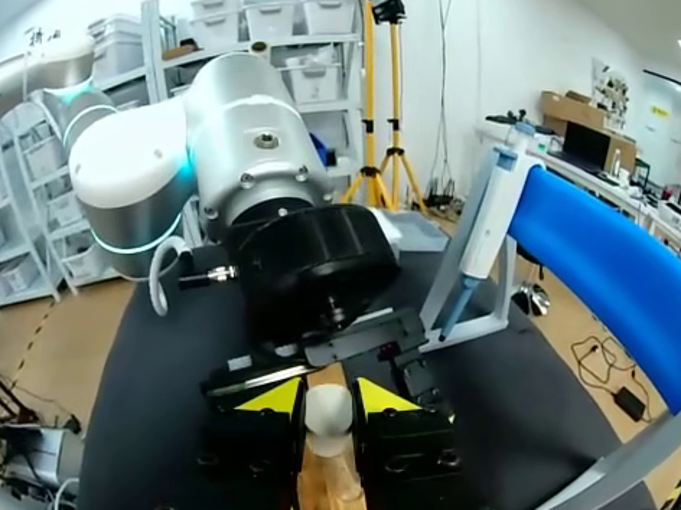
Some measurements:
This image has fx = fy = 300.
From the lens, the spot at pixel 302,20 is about 54 in away.
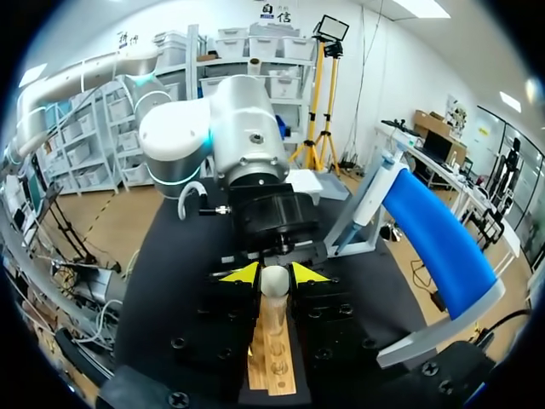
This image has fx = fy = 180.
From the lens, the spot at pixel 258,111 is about 8 in away.
